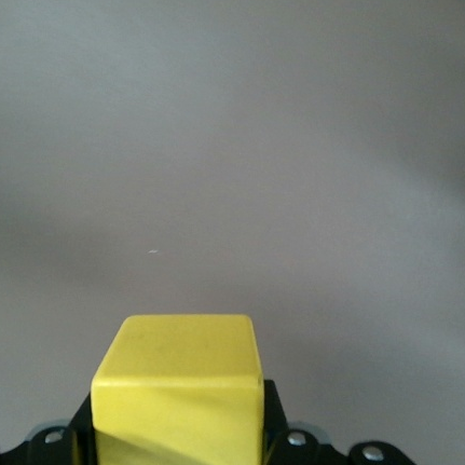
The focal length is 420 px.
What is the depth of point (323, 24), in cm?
30.6
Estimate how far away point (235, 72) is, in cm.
31.4
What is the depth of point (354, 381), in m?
0.356
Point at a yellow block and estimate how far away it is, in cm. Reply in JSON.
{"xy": [178, 381], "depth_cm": 12.3}
